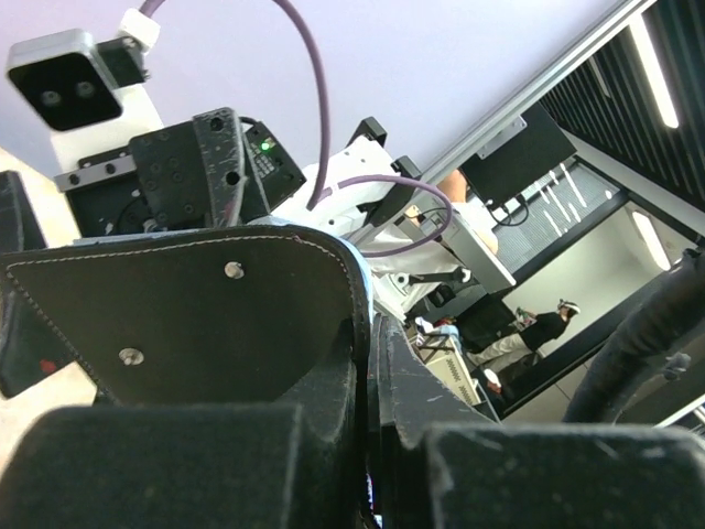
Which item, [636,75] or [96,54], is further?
[636,75]

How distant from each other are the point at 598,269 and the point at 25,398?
4825mm

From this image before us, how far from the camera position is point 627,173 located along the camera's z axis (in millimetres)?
4544

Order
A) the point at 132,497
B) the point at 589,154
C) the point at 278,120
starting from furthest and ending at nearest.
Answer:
the point at 589,154 > the point at 278,120 > the point at 132,497

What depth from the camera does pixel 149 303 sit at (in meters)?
0.163

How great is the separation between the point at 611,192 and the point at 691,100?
1655mm

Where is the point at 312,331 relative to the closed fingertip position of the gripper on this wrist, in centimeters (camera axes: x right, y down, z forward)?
(-1.9, 0.2, 0.6)

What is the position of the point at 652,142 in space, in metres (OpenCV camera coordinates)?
(2.569, -1.041, 3.931)

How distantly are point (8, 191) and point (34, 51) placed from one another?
2.80 inches

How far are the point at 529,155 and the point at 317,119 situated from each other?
0.463 metres

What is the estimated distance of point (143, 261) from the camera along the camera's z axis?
0.156 metres

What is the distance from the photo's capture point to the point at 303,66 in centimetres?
73.6

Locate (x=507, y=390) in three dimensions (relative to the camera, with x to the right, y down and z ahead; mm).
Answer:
(1457, 1185, 4405)

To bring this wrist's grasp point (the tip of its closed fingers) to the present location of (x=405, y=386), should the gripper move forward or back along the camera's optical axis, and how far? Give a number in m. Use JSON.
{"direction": "back", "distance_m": 0.053}

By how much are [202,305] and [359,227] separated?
1.449ft

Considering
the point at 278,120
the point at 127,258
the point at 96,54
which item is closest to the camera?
the point at 127,258

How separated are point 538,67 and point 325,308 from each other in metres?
0.831

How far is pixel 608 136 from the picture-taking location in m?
4.509

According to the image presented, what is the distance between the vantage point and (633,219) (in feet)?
14.679

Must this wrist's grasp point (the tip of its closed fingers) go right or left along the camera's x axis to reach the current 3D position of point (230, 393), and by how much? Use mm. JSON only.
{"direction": "left", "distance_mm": 52}

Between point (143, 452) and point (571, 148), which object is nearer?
point (143, 452)

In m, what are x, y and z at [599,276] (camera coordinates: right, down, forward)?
(2.366, 0.110, 4.433)

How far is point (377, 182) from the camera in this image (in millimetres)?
528

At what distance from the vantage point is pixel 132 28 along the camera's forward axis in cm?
26.5

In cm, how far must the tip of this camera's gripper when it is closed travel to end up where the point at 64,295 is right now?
10.8

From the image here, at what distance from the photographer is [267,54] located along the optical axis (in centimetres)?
71.4

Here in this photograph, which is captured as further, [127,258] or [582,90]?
[582,90]
